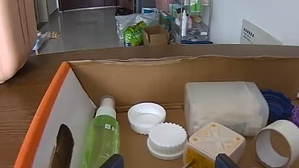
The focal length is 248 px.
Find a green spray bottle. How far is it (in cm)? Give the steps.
Position in the image: (101, 135)
Opposite edges: (86, 131), (119, 135)
Span in pixels = √((119 − 86)² + (135 − 131)²) = 33 px
True span ≈ 3.1 cm
Depth = focal length × true span ÷ span in pixels = 248 × 3.1 ÷ 33 = 23.3 cm
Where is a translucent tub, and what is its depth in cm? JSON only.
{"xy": [224, 105], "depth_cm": 24.5}
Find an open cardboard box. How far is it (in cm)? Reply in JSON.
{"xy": [39, 122], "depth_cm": 16.1}
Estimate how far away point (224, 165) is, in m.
0.118
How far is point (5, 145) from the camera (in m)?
0.229
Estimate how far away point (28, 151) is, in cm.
13.6
